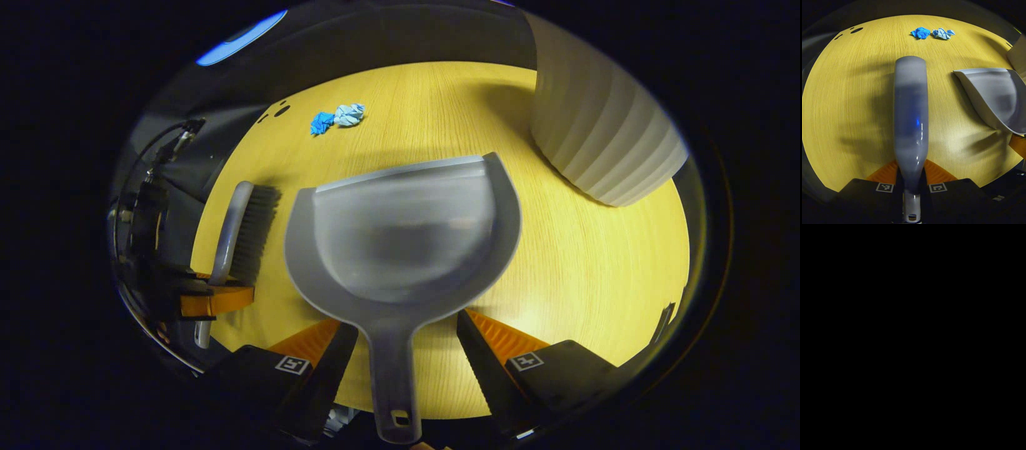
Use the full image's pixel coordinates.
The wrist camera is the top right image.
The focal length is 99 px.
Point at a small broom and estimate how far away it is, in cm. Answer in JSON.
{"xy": [910, 112], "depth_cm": 10.9}
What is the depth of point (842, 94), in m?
0.154
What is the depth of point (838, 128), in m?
0.146
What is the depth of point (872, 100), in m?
0.154
